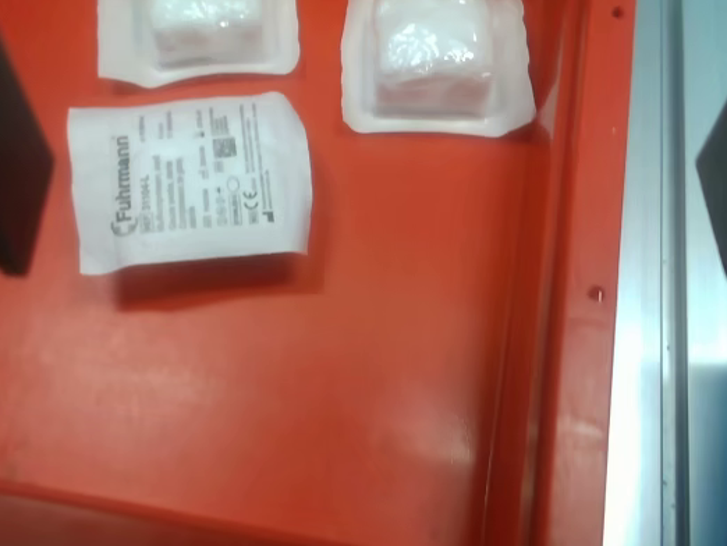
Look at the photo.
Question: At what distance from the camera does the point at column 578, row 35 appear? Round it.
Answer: ~29 cm

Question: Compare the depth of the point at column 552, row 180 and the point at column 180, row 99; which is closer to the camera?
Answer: The point at column 552, row 180

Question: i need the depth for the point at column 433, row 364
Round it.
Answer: ~32 cm

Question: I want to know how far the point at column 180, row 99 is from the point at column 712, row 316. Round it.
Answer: ~23 cm

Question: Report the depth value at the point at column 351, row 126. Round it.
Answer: ~36 cm

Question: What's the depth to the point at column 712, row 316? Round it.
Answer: ~33 cm

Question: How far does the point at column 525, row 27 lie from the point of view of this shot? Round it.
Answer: ~36 cm

